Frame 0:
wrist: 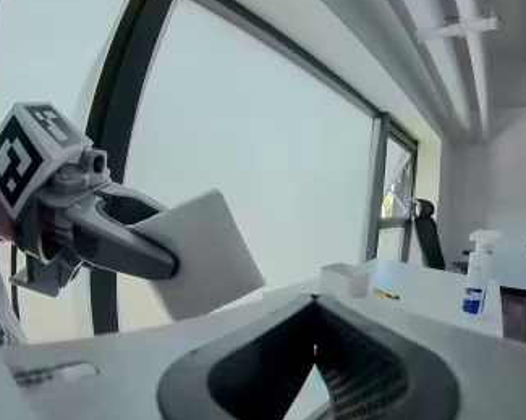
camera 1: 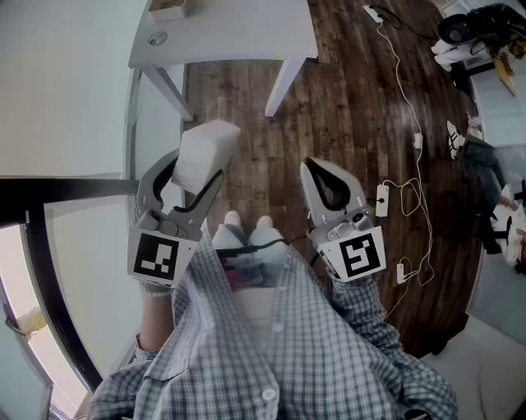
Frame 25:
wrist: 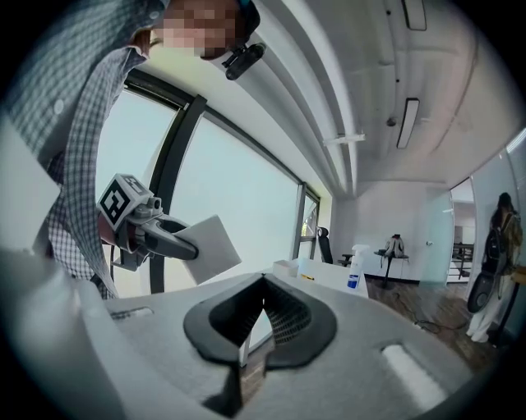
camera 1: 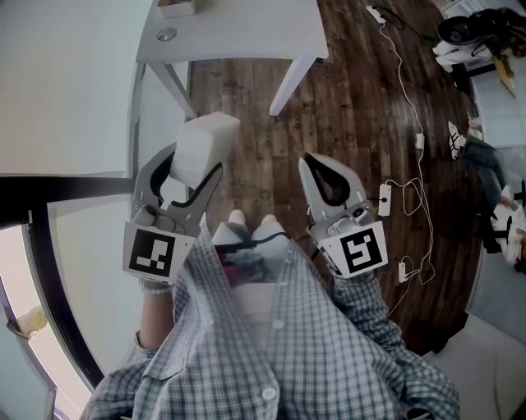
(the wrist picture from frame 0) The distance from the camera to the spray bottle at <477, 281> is 0.49m.
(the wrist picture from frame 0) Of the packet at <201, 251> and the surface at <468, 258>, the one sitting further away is the surface at <468, 258>.
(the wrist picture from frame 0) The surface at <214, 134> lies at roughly 0.94m from the camera.
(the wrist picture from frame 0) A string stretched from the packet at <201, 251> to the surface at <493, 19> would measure 1.46m.
